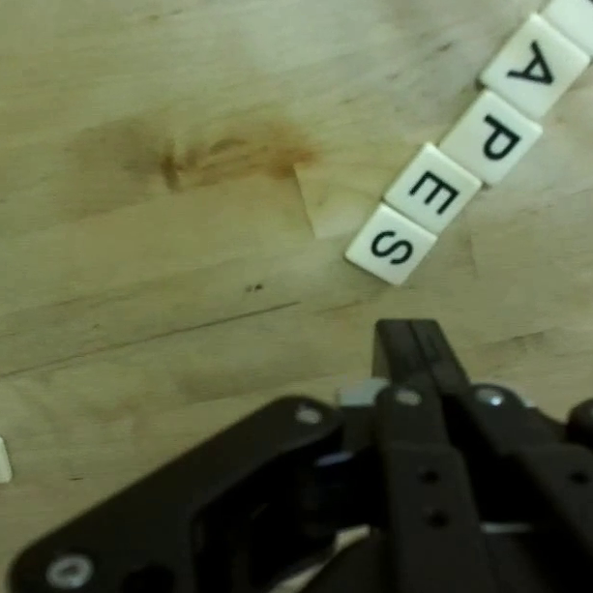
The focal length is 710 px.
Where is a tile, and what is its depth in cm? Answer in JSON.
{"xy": [538, 65], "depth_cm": 17.0}
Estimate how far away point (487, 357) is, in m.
0.22
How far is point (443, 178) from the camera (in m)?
0.18
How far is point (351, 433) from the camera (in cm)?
12.6
